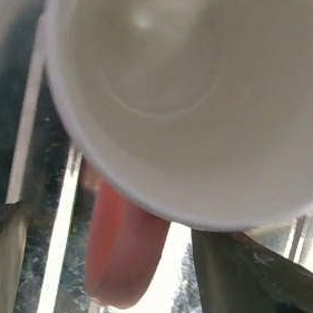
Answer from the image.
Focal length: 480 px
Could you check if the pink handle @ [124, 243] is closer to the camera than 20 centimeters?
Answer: yes
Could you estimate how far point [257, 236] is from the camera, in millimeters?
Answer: It's roughly 223 millimeters from the lens.
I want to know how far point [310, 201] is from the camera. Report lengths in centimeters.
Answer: Close to 10.1 centimeters.
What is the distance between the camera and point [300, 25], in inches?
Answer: That's 4.7 inches.
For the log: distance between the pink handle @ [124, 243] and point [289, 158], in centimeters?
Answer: Close to 4.5 centimeters.
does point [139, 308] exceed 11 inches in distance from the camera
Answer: no
